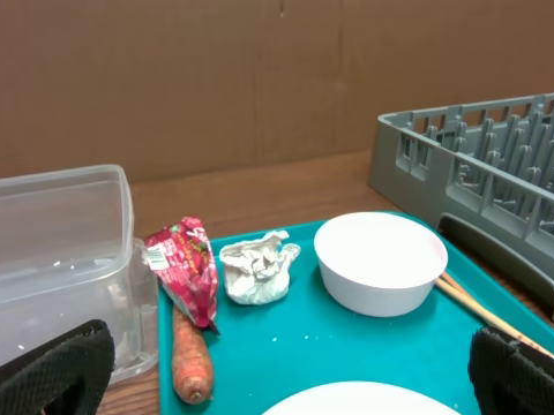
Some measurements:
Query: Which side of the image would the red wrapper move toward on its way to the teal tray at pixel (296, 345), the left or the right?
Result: Right.
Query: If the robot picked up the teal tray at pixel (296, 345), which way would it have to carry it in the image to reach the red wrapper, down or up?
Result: Up.
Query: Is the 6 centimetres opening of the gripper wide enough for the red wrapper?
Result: Yes.
